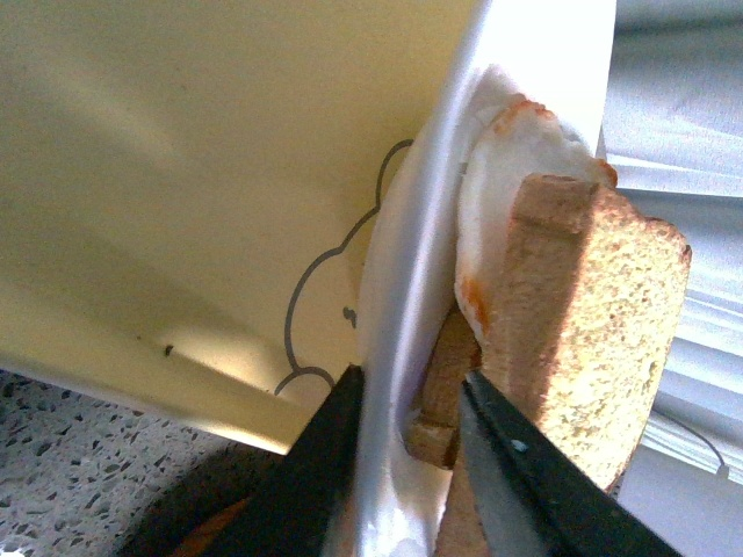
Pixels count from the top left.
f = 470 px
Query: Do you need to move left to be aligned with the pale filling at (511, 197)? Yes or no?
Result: no
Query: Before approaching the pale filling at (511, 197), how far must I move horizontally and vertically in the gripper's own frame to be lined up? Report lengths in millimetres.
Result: right by 25 millimetres, up by 32 millimetres
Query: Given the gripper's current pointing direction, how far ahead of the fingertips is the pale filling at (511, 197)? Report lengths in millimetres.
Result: 30 millimetres
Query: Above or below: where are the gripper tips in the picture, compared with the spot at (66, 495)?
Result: above
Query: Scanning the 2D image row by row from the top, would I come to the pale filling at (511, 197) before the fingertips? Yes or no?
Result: yes
